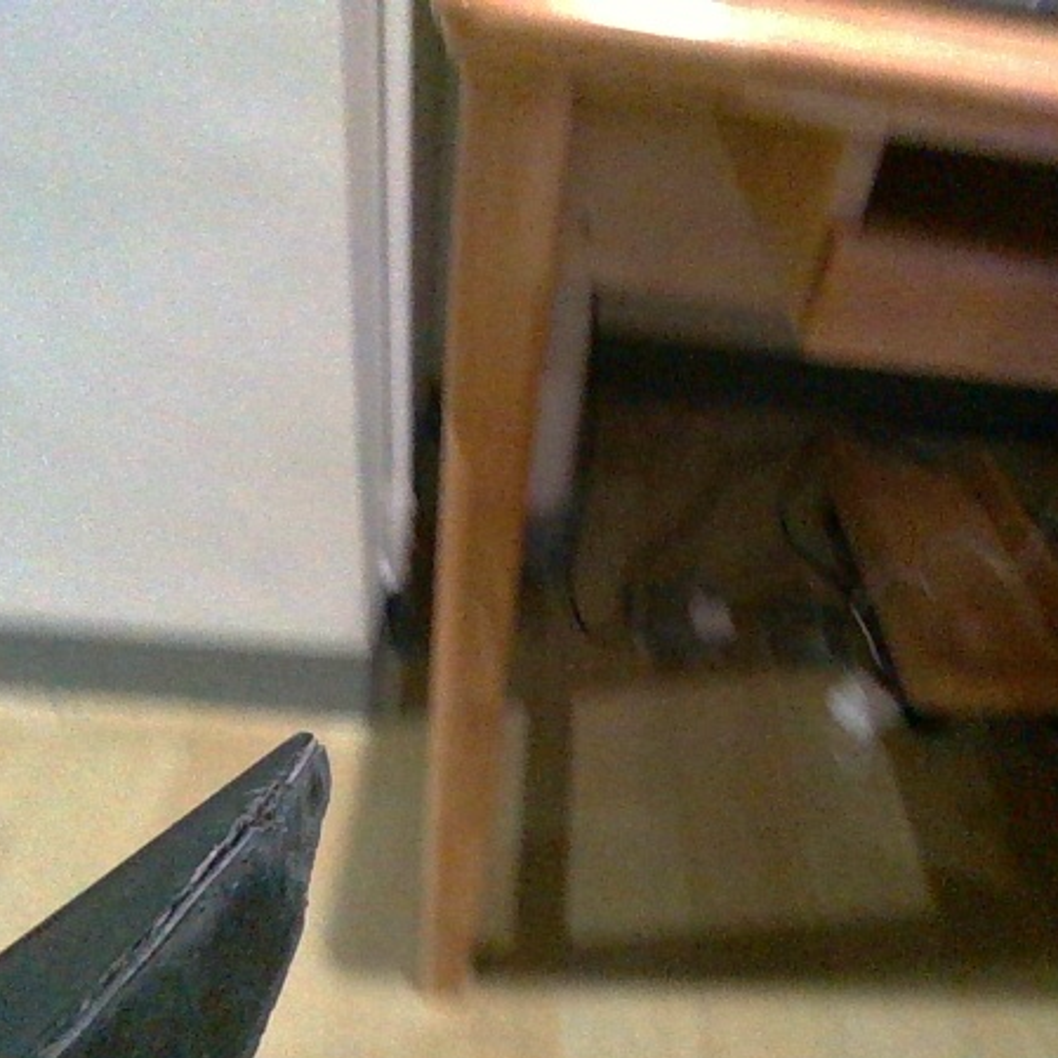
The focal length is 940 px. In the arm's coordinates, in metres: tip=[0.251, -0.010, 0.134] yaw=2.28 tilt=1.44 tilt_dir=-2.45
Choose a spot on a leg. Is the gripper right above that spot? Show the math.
Leg: at (514, 116)
Spot straight below the gripper: below the picture
Error right in the picture: about -0.046 m
Error up in the picture: about 0.272 m
Picture right, in the arm's axes = (cos(yaw), sin(yaw)) = (cos(2.28), sin(2.28)) = (-0.651, 0.759)
Picture up, in the arm's axes = (-sin(yaw), cos(yaw)) = (-0.759, -0.651)
Move = error right * picture right + error up * picture up = -0.046 * (-0.651, 0.759) + 0.272 * (-0.759, -0.651) = (-0.177, -0.212) m
Goal = tip + move = (0.251, -0.010) + (-0.177, -0.212) = (0.074, -0.222) m
Distance to move = sqrt((-0.177)^2 + (-0.212)^2) = 0.276 m
Lined up (within 0.02 m)? 0.276 >= 0.02, so no
